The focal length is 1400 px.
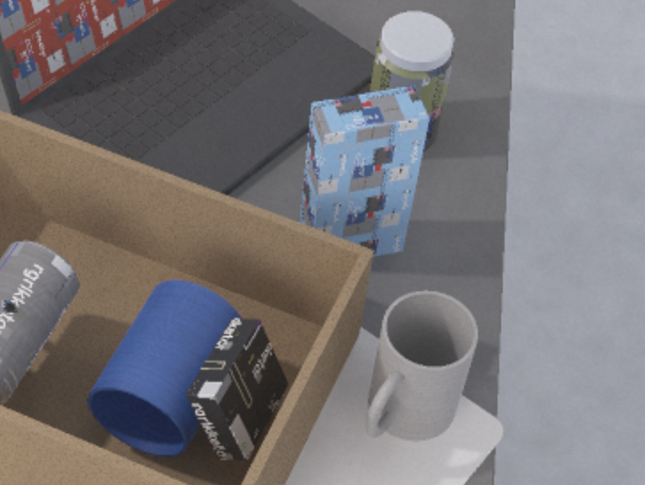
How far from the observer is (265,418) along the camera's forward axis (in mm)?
1100

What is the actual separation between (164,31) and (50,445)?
1.773ft

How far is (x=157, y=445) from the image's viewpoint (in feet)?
3.641

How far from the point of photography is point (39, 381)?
116.0cm

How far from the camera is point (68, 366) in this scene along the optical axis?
1171 mm

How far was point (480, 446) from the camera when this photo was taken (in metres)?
1.158

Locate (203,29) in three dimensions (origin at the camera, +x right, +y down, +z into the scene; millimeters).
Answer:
(-120, -214, 1415)

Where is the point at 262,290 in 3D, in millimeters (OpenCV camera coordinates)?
(-52, 41, 1211)

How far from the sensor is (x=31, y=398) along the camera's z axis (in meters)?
1.149

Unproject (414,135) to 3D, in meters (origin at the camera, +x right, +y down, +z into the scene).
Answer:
(0.075, -0.087, 1.151)

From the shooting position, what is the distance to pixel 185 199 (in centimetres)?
115.8

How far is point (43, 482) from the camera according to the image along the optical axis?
106.0 centimetres

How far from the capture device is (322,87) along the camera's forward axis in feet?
4.520

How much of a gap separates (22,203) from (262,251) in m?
0.243
